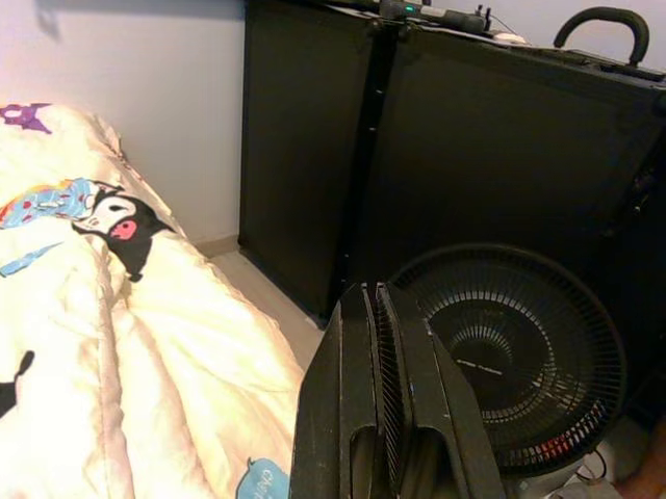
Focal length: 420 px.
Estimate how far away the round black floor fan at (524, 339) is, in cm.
55.6
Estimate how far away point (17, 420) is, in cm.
31.5
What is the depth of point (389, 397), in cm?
7.5
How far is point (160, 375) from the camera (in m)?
0.40
